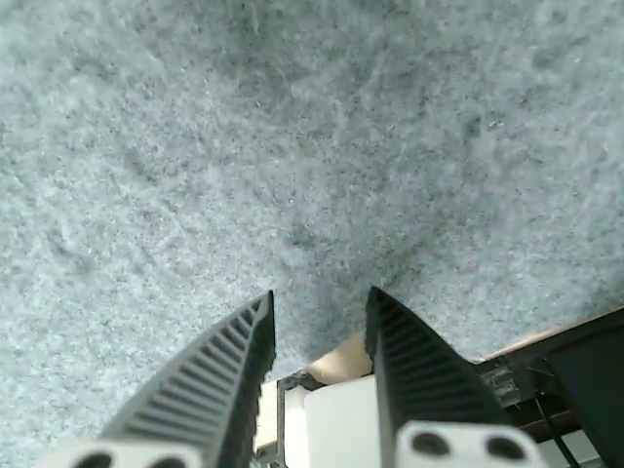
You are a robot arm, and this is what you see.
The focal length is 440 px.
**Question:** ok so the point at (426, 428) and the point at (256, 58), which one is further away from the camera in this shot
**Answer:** The point at (256, 58)

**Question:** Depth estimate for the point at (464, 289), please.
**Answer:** 0.210 m

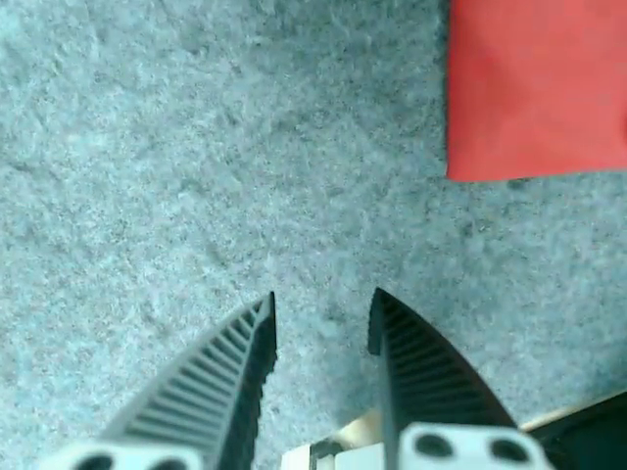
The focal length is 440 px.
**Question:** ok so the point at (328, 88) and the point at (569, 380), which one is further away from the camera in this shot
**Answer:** The point at (569, 380)

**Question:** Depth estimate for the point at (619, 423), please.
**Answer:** 0.249 m

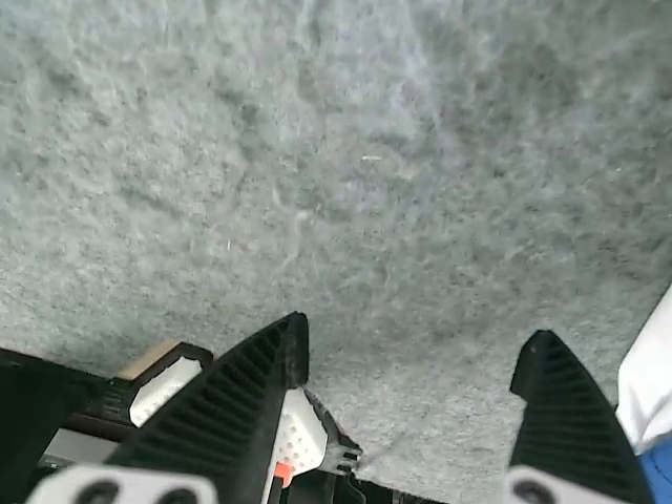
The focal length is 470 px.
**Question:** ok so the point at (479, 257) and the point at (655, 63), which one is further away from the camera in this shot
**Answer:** The point at (479, 257)

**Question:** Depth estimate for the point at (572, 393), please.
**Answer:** 0.097 m

